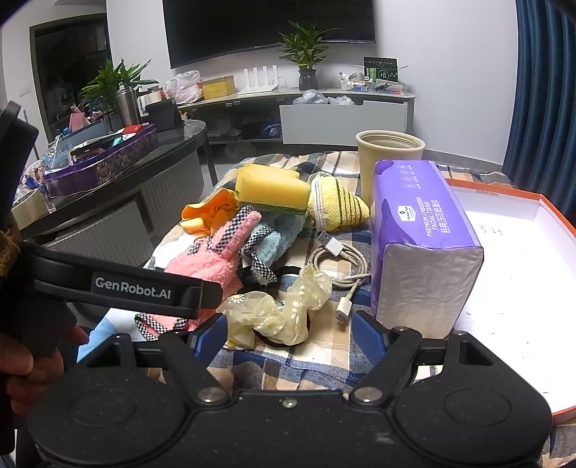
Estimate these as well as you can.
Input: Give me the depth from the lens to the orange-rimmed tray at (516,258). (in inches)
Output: Roughly 9.7 inches from the viewpoint.
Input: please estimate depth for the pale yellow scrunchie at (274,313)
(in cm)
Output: I'd estimate 19.5 centimeters.
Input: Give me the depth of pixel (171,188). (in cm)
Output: Around 65.7 centimeters.
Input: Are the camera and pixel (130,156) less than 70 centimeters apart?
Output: yep
